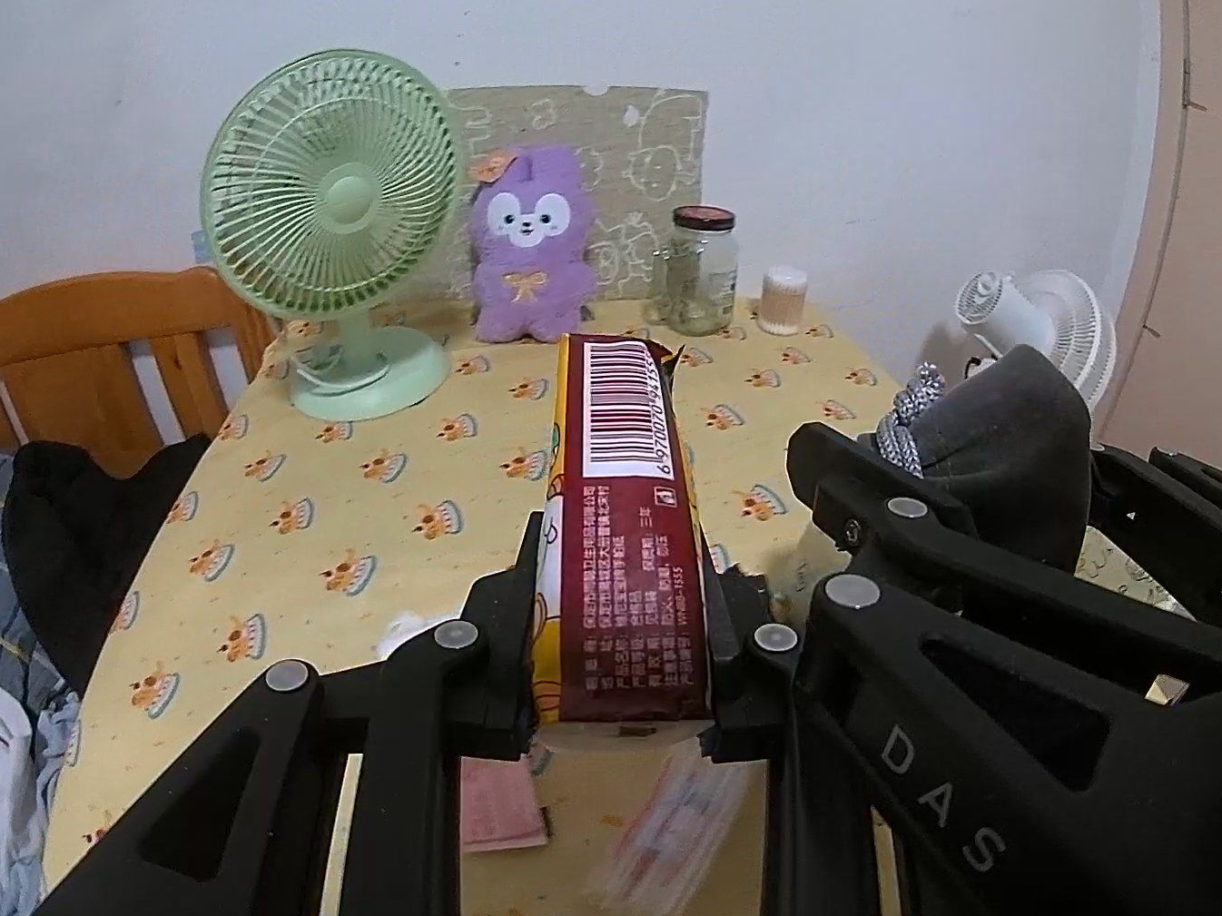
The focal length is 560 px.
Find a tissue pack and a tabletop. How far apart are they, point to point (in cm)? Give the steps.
Tissue pack: at (625, 532), depth ~ 8.1 cm
Tabletop: at (385, 477), depth ~ 41.7 cm
Difference across the image ~ 18.7 cm
Depth difference = 41.7 - 8.1 = 33.6 cm
Distance = sqrt(difference across the image**2 + depth difference**2) = sqrt(18.7**2 + 33.6**2) = 38.5 cm
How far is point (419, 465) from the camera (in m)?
0.433
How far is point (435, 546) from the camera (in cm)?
35.8
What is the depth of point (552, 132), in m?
0.618
